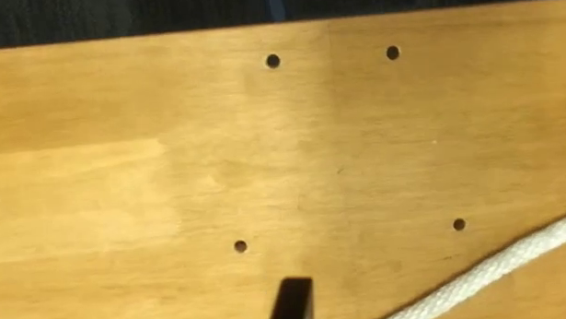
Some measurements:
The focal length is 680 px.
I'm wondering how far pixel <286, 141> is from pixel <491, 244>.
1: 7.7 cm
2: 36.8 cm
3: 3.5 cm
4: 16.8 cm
4
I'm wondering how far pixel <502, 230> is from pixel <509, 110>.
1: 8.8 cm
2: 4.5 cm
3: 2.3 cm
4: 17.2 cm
1
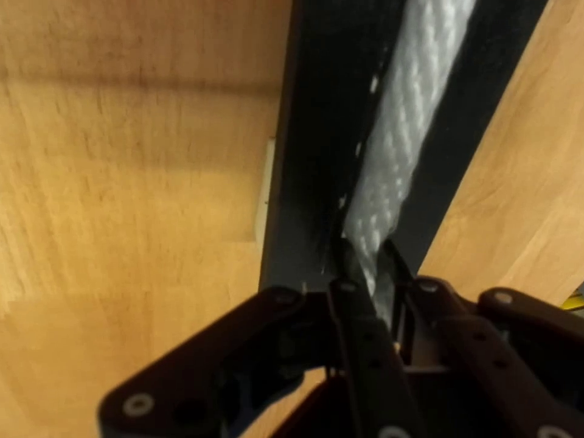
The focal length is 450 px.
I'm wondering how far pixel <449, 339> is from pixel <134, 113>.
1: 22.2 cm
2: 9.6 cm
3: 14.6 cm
3
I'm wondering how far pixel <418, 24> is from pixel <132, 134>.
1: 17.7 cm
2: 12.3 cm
2
